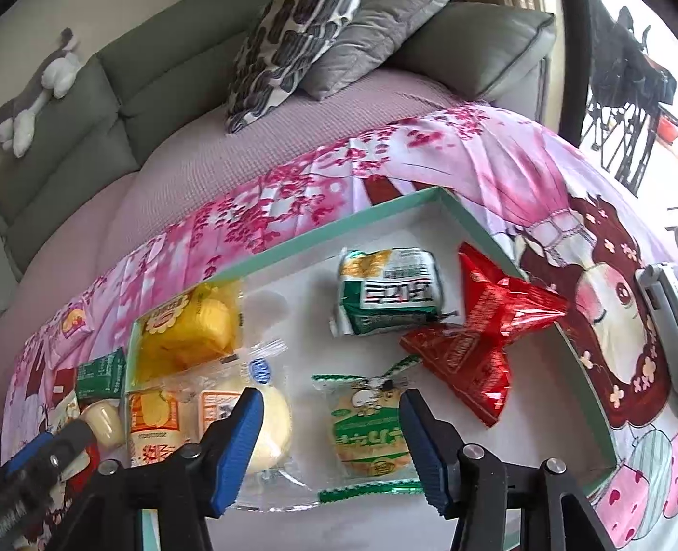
Can you tell if the spot at [285, 169] is more than 10 centimeters away from the camera? -> Yes.
Looking at this photo, is the spot at [444, 541] or the spot at [116, 294] farther from where the picture was taken? Use a full sentence. -> Between the spot at [444, 541] and the spot at [116, 294], the object deeper in the scene is the spot at [116, 294].
delta depth the spot at [348, 285] vs the spot at [397, 429]? Use a full sentence. -> The spot at [348, 285] is more remote from the camera than the spot at [397, 429] by 5 centimeters.
Of the spot at [190, 248] and the spot at [402, 346], which has the smaller depth? Use a full sentence. -> Of the spot at [190, 248] and the spot at [402, 346], the lower depth value goes to the spot at [402, 346].
